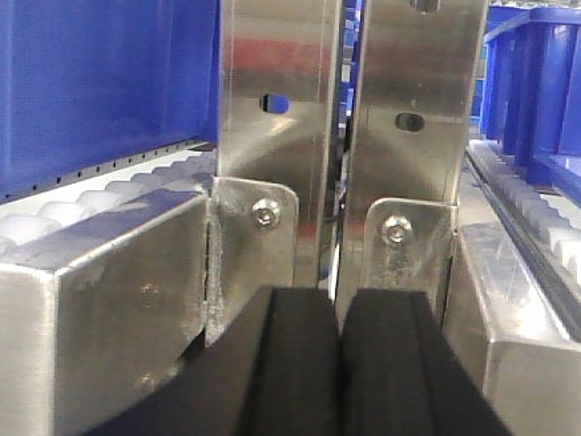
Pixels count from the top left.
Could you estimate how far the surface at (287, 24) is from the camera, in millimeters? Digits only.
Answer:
251
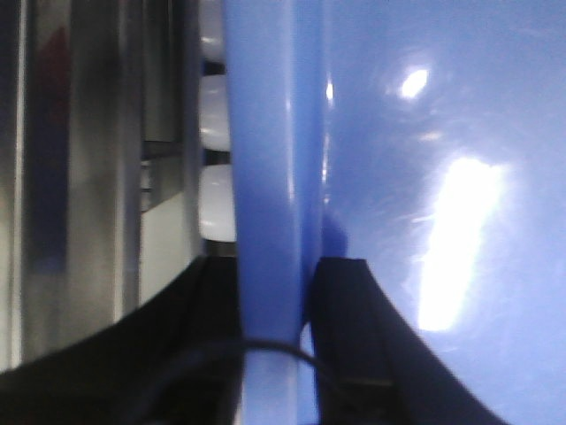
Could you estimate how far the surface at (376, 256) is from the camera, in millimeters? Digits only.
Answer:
144
